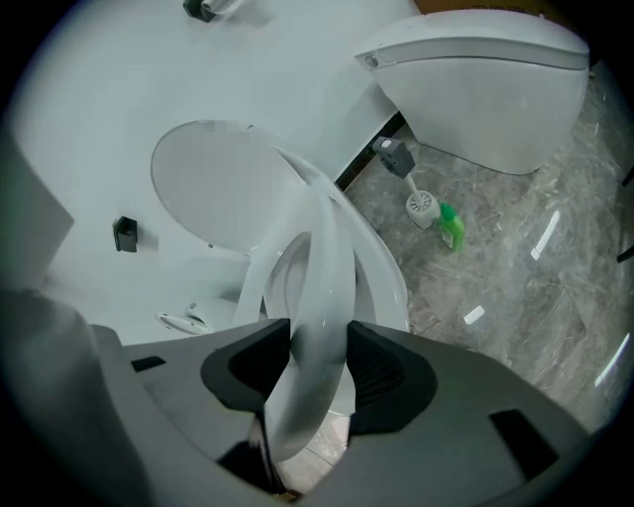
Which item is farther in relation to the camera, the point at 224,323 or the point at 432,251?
the point at 224,323

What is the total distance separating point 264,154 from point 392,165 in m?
0.307

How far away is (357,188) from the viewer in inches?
31.01

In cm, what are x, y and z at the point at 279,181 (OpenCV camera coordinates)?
(-10.0, -17.5, 36.5)

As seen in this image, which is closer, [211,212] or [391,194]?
[211,212]

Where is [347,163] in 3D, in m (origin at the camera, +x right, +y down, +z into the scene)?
(0.156, -0.461, 0.742)

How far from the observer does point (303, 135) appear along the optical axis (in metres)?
0.577

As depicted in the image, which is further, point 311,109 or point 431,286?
point 311,109

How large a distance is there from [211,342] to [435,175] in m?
0.771

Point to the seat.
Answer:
(323, 287)

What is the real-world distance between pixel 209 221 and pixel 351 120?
0.742m

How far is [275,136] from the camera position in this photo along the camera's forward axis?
1.785 feet

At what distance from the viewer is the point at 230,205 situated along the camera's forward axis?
0.376 metres

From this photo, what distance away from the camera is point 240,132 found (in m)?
0.272

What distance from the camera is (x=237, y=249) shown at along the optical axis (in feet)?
1.492

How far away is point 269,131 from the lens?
20.54 inches

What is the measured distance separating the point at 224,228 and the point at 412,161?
538 millimetres

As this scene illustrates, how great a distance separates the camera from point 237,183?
0.347m
